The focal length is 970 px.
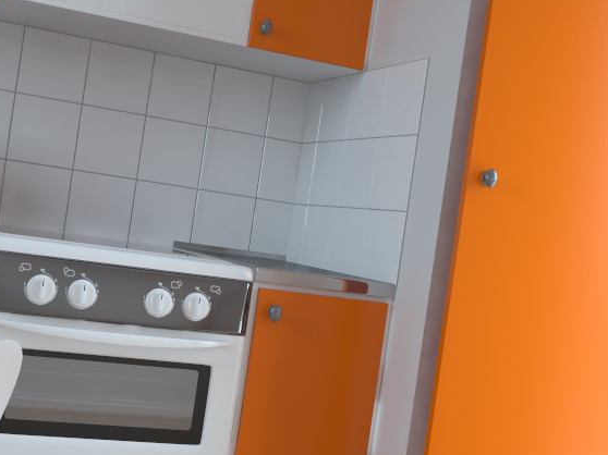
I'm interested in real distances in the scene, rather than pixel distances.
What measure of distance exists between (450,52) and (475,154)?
29cm

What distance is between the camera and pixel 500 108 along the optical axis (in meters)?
2.13

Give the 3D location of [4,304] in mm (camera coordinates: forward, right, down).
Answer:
(1955, -618, 159)

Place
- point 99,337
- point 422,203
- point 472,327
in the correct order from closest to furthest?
point 99,337
point 472,327
point 422,203

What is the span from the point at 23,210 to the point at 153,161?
0.40m

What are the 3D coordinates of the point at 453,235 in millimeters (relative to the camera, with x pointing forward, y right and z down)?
(2230, 338, 19)

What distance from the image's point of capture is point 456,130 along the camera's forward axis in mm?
2219

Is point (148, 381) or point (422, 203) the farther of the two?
point (422, 203)

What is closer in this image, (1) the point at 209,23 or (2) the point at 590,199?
(2) the point at 590,199

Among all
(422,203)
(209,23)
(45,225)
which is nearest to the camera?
(422,203)

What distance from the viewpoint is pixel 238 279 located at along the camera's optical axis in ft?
7.14

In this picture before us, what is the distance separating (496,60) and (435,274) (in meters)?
0.49

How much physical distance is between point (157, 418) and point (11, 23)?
46.7 inches

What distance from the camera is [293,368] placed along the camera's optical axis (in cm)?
224

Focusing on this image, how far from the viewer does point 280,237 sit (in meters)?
2.94

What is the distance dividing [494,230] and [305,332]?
0.49m

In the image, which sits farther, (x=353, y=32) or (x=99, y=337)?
(x=353, y=32)

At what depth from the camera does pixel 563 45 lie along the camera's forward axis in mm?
2173

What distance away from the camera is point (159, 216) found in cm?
278

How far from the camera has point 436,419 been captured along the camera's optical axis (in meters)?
2.11

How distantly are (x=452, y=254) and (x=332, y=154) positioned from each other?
0.72 m

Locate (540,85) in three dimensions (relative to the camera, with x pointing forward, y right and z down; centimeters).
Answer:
(216, 51, -31)

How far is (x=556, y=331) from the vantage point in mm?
2196
